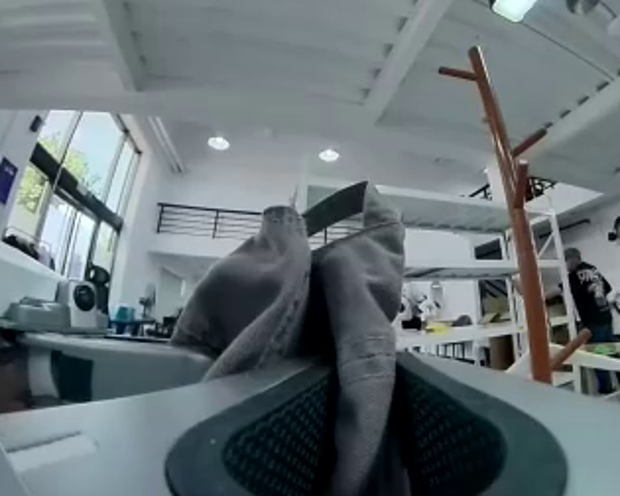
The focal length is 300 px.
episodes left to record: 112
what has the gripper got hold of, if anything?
a piece of grey fabric
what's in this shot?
A bright, high-ceilinged workshop-like room seen from a low angle, with grey fabric held up in front, a brown wooden rack with pegs, white shelving and big windows on the left.
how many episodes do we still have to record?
There are 112 episodes left to record.
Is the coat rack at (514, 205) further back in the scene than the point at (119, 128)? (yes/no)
No.
